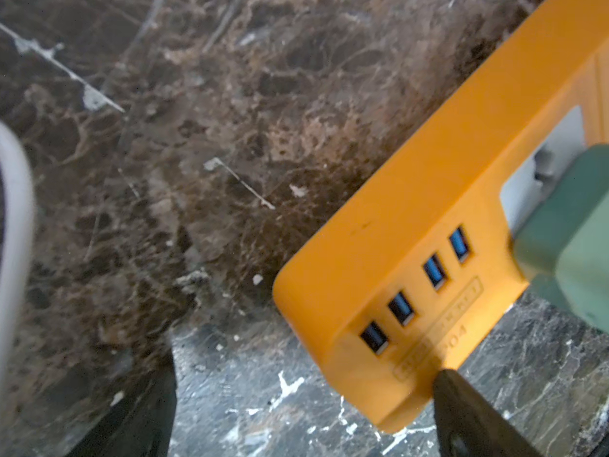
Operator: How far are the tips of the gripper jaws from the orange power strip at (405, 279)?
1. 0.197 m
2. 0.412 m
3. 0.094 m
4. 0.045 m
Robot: 4.
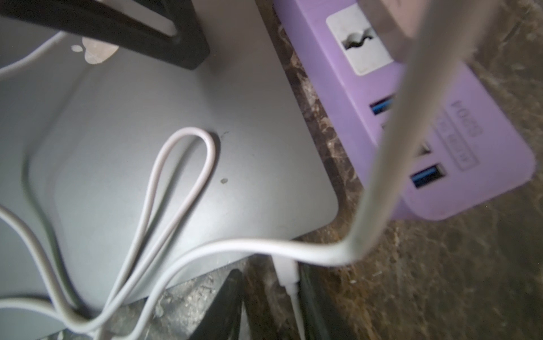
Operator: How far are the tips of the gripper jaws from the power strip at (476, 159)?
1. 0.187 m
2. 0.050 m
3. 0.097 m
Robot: 3.
